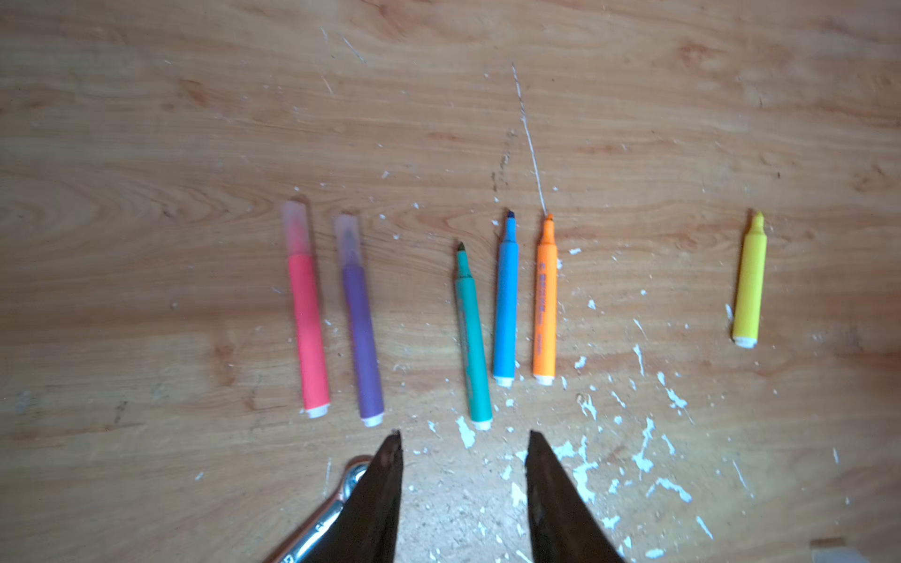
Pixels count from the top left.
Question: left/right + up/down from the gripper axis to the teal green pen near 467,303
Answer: 0.9 centimetres to the right, 3.5 centimetres down

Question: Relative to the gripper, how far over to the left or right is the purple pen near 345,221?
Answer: 7.8 centimetres to the left

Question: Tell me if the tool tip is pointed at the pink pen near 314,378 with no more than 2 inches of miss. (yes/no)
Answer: No

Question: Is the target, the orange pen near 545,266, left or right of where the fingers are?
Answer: Right

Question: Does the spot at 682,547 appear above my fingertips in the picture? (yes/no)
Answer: No

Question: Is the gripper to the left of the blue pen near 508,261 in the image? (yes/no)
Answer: Yes

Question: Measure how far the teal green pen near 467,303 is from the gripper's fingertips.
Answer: 13.8 centimetres

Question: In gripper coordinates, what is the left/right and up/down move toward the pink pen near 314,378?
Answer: 9.0 centimetres to the left, 6.0 centimetres down

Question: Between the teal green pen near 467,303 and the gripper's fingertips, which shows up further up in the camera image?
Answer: The teal green pen near 467,303

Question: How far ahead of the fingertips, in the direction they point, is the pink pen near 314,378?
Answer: 9.1 centimetres

